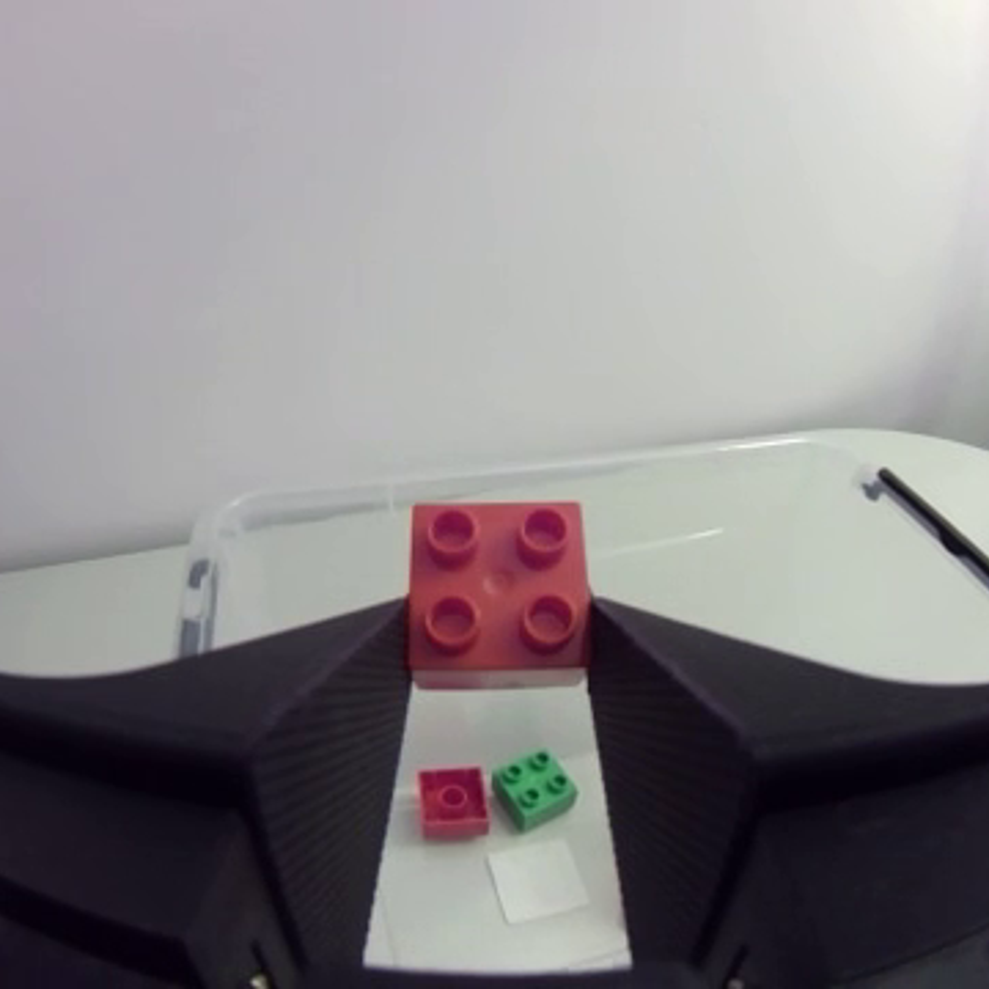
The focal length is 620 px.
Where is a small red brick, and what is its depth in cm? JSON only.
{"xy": [457, 798], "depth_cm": 26.7}
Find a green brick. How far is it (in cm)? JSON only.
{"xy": [537, 787], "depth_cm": 27.1}
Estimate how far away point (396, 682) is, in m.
0.090
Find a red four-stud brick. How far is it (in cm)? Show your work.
Pixel: (501, 589)
Edge pixels: (406, 596), (588, 593)
Span in the image = sqrt((588 - 406)^2 + (596 - 593)^2) = 182 px
Physical span ≈ 3.1 cm
Distance = focal length * physical span / span in the image = 620 * 3.1 / 182 = 10.6 cm
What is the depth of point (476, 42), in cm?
35.8
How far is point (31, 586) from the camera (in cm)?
37.4
